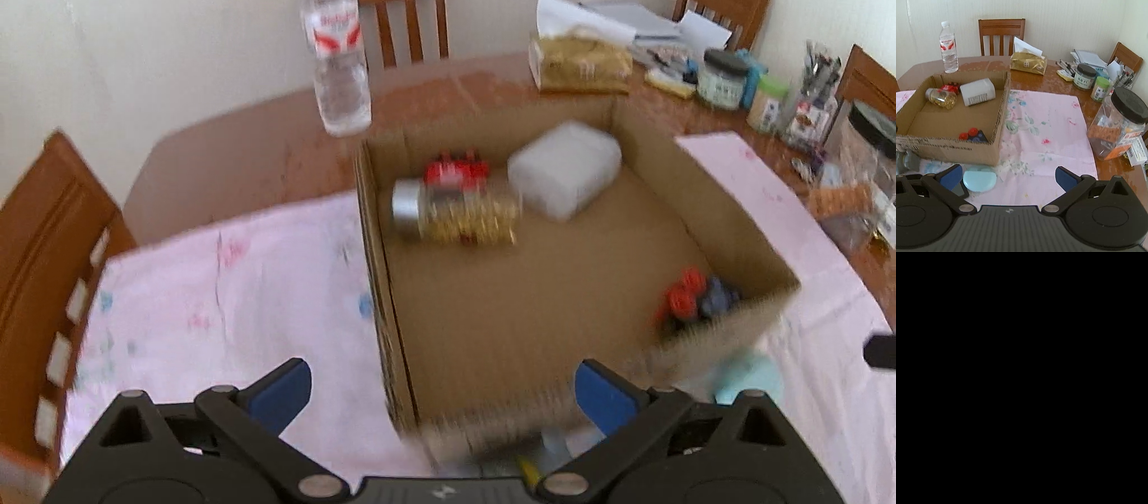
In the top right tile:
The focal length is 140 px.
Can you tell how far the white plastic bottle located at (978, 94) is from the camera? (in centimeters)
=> about 33 centimeters
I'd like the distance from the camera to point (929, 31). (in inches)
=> about 37 inches
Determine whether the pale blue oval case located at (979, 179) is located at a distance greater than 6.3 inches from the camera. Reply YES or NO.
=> YES
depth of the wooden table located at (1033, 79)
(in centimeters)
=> about 49 centimeters
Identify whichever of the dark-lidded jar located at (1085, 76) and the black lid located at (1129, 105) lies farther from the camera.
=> the dark-lidded jar
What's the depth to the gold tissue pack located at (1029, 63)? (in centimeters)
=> about 49 centimeters
